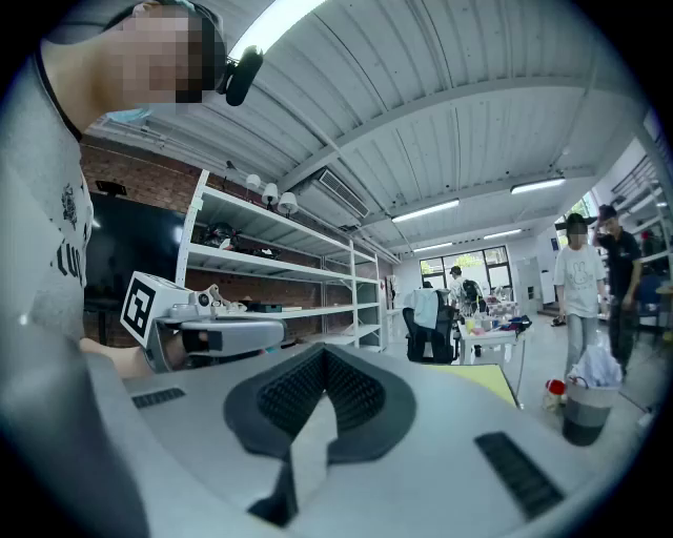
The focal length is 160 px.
A string stretched from the surface at (218,219) to the surface at (350,204) would measure 1.84 m.
A string stretched from the surface at (280,179) to the surface at (307,261) would measure 1.30 m.
From the surface at (307,208) to the surface at (346,205) it is 0.64 m.
Measured from the camera, the surface at (307,261) is 2.43 m away.
